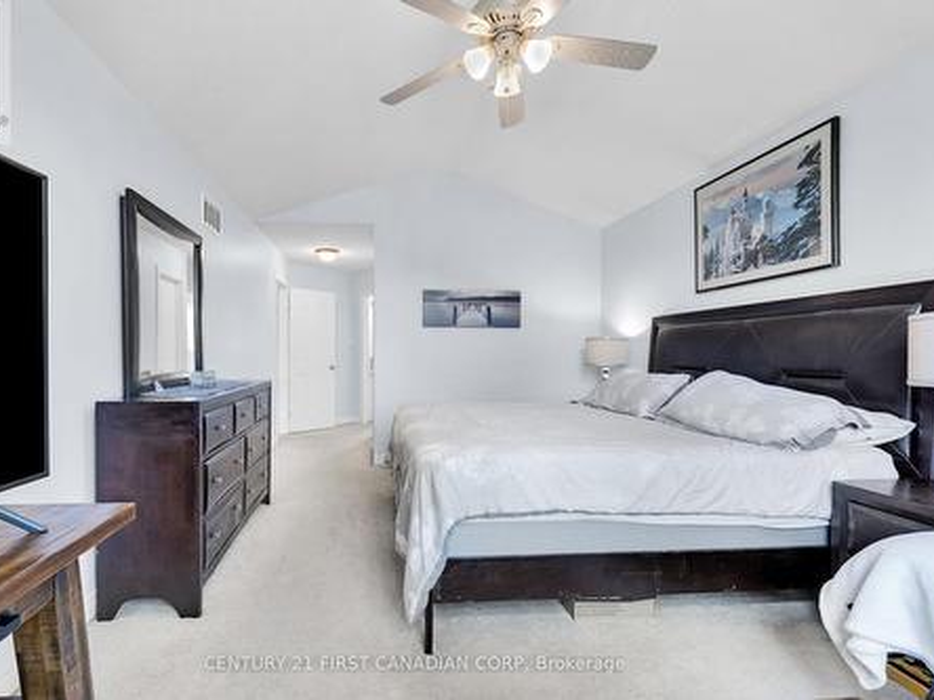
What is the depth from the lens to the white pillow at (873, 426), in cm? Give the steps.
Opposite edges: (833, 441), (914, 424)
Physical span across the line of sight ≈ 35.1 cm
Span in pixels = √((914 − 833)² + (441 − 424)²) = 83 px
Focal length ≈ 500 px
Distance from the camera = focal length × physical span / span in pixels = 500 × 35.1 / 83 = 211.4 cm
